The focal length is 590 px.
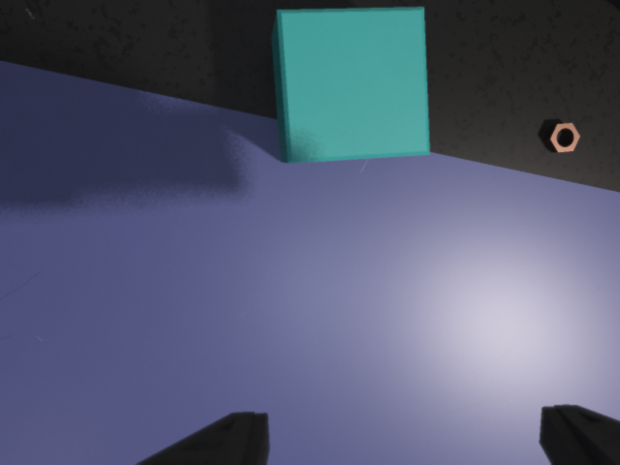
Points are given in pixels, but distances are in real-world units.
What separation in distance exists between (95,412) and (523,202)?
16.2 cm

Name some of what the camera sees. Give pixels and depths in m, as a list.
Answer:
- cube (351, 83): 0.155 m
- nut (570, 136): 0.201 m

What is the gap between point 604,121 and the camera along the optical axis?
8.04 inches

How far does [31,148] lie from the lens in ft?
0.61

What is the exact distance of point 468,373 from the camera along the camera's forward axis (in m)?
0.21

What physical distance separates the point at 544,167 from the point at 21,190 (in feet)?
0.57

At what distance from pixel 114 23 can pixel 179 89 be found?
0.03 metres

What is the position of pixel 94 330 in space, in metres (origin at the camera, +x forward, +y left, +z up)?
(0.195, 0.069, -0.032)

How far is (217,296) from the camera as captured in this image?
198 mm

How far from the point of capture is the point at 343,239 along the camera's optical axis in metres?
0.20

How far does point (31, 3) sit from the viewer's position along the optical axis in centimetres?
18.2

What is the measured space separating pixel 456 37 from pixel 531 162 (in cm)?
5.1

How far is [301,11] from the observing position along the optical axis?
15.2cm

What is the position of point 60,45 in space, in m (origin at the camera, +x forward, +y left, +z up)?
(0.184, 0.075, 0.057)

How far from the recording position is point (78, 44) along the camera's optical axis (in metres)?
0.18
